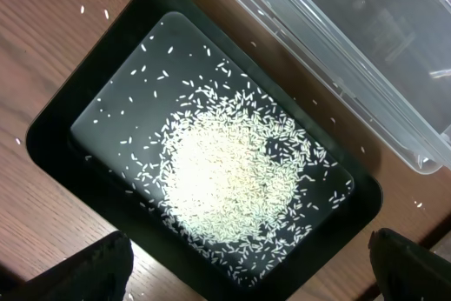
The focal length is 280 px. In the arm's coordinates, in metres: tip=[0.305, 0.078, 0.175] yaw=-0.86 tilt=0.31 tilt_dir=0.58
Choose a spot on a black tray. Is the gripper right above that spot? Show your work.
Black tray: at (58, 147)
Where the gripper would land: (239, 150)
Offset right in the image ≈ -0.169 m
Offset up in the image ≈ 0.003 m
Image right, in the arm's axes = (cos(yaw), sin(yaw)) = (cos(-0.86), sin(-0.86)) = (0.652, -0.758)
Image up, in the arm's axes = (-sin(yaw), cos(yaw)) = (0.758, 0.652)
Move = offset right × image right + offset up × image up = -0.169 × (0.652, -0.758) + 0.003 × (0.758, 0.652) = (-0.108, 0.130) m
Goal = tip + move = (0.305, 0.078) + (-0.108, 0.130) = (0.197, 0.208) m
Length of the move = √((-0.108)² + 0.130²) = 0.169 m
Lined up (within 0.02 m)? 0.169 ≥ 0.02, so no
